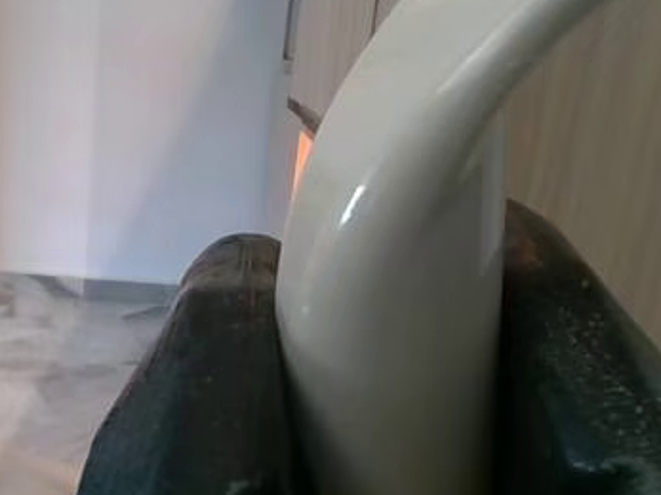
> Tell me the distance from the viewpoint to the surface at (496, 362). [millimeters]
approximately 66 mm
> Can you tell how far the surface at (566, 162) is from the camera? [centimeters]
approximately 51.6 cm
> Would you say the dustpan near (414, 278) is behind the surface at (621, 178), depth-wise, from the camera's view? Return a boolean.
false
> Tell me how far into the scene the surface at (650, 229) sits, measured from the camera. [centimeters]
approximately 53.5 cm
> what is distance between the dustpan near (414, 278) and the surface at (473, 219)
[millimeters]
approximately 7 mm
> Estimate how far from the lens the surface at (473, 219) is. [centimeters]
approximately 6.5 cm
